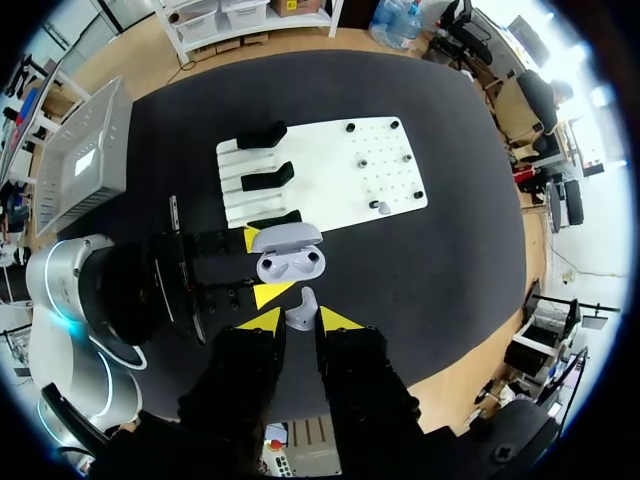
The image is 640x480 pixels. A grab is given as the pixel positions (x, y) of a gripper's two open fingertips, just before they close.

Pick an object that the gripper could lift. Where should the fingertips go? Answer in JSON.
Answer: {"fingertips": [[368, 227], [387, 195]]}

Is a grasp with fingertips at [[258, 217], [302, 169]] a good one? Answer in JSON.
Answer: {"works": false, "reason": "slips"}

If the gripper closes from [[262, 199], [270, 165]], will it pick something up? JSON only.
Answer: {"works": true}

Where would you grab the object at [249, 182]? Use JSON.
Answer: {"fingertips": [[265, 167], [272, 197]]}

